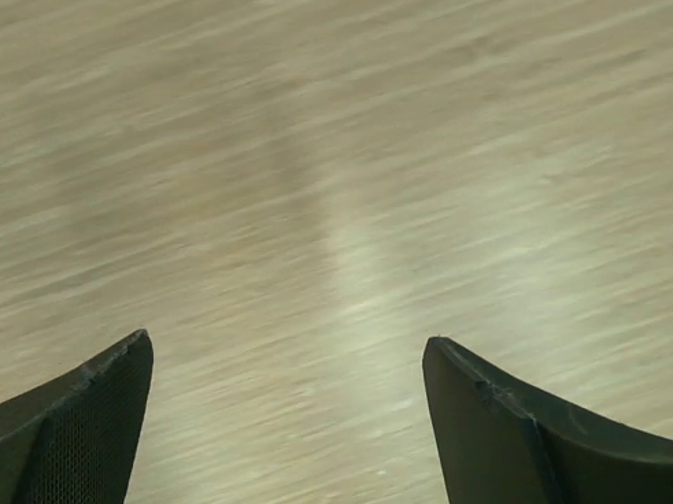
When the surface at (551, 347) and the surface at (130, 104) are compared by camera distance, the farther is the surface at (551, 347).
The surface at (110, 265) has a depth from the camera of 29.9 centimeters.
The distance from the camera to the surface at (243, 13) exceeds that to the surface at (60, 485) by 20.6 centimeters.
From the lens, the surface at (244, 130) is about 29.9 centimeters away.
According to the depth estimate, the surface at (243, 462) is 32.2 centimeters from the camera.
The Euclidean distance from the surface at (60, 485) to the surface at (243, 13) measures 26.6 centimeters.
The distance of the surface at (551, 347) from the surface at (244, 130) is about 22.5 centimeters.
